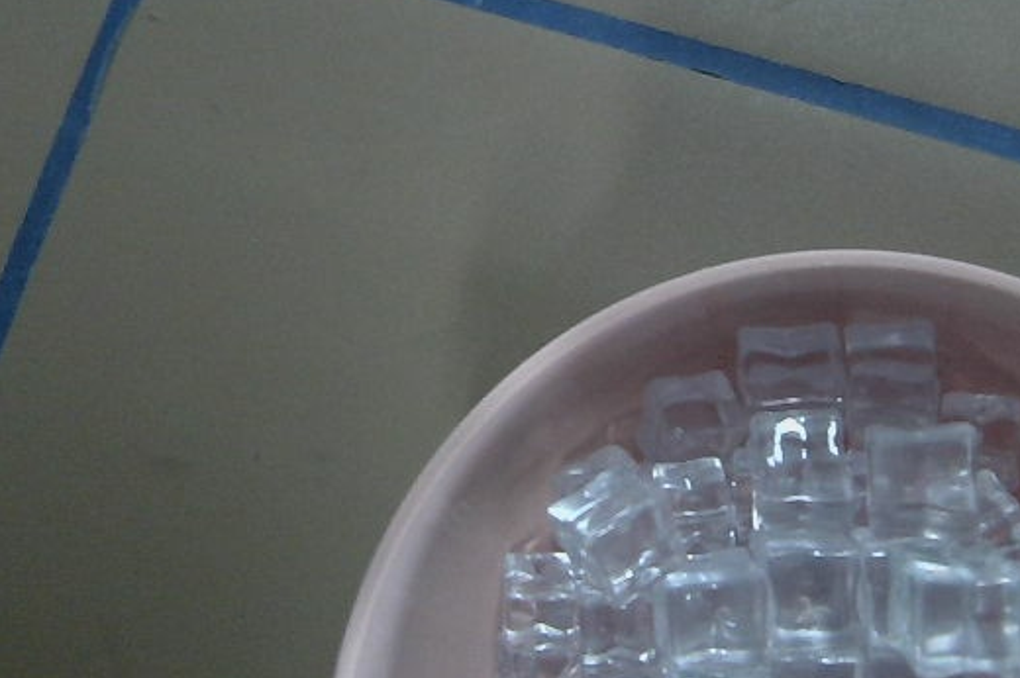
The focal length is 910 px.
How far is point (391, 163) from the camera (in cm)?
28.8
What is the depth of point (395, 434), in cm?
27.8
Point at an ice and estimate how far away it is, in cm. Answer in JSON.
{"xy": [691, 416], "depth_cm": 22.8}
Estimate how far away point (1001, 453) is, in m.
0.223
